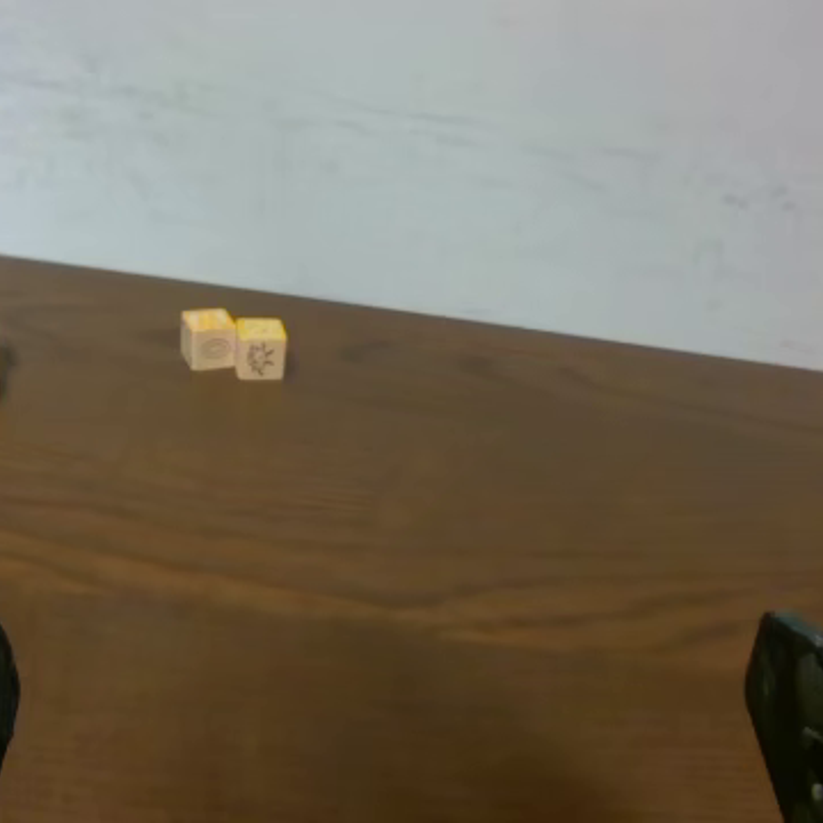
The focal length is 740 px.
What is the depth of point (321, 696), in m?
0.283
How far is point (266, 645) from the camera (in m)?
0.300
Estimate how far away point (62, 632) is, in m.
0.292
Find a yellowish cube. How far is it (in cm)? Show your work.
Position in the image: (259, 330)
Edge pixels: (261, 318), (261, 378)
Size in pixels = 378 - 318 = 60 px
Actual size ≈ 3.8 cm
Distance = focal length * actual size / size in pixels = 740 * 3.8 / 60 = 46.9 cm
